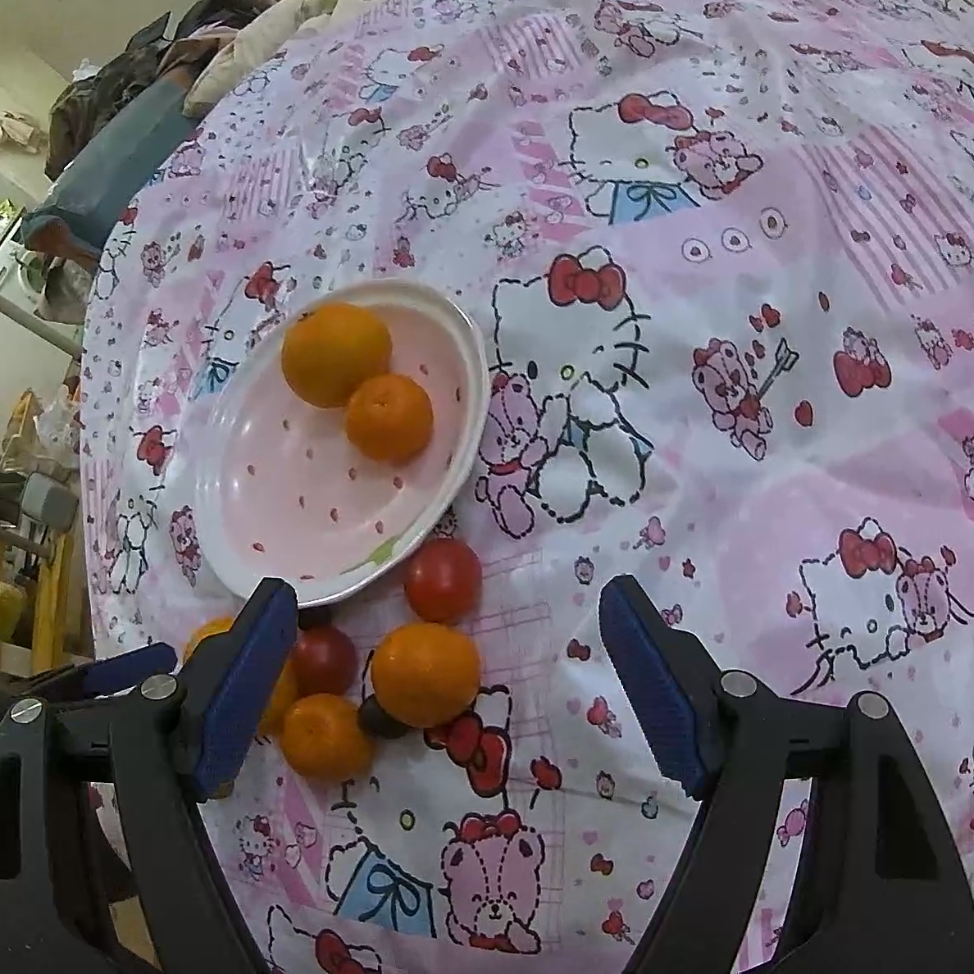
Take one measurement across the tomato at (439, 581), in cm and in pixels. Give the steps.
Real size ~ 3.2 cm
Endpoints: (403, 581), (482, 581)
Size in the image = 482 - 403 = 79 px
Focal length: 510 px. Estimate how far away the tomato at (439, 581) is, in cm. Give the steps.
Depth = focal length * real size / size in the image = 510 * 3.2 / 79 = 20.7 cm
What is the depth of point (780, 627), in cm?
13.7
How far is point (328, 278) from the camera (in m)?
0.340
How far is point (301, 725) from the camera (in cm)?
19.1
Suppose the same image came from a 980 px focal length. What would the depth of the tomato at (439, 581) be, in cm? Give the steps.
Depth = focal length * real size / size in the image = 980 * 3.2 / 79 = 39.7 cm
